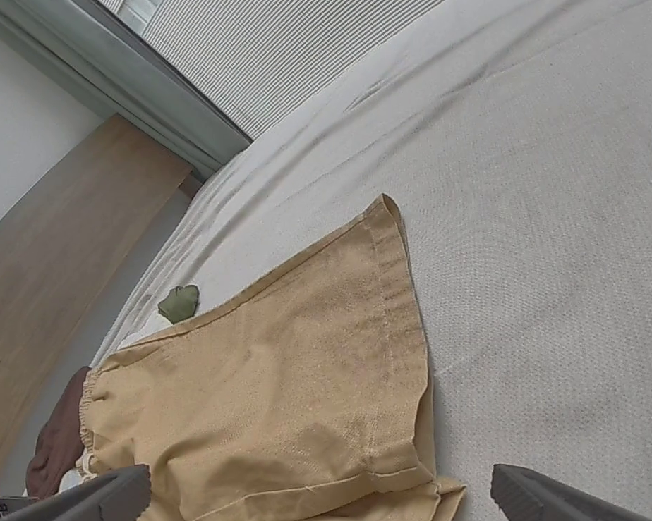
From where the picture was taken, the surface at (459, 10) is about 60.2 centimeters away.
The estimated depth of the surface at (494, 22) from the camera is 42.7 centimeters.
Comparing the surface at (318, 117) and the surface at (110, 242), the smaller distance from the camera belongs to the surface at (318, 117).
The 3D distance between the surface at (318, 117) and the surface at (165, 130) comes to 80.5 centimeters.
As for the surface at (165, 130) and the surface at (636, 462), the farther away is the surface at (165, 130).
The depth of the surface at (200, 255) is 67.2 centimeters.
The distance separating the surface at (200, 255) and the surface at (110, 242) is roughly 63.8 centimeters.
